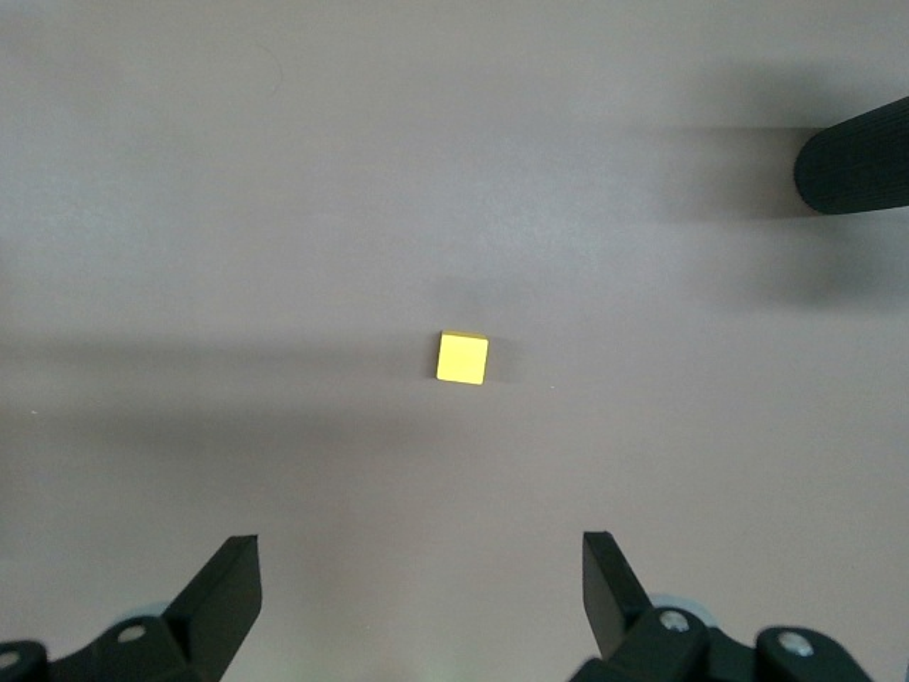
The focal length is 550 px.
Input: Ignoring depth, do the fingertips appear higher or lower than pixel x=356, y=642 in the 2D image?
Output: higher
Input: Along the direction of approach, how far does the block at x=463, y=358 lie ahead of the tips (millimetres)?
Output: 428
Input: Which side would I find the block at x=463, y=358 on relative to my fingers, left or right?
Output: right
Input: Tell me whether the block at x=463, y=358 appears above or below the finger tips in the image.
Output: above
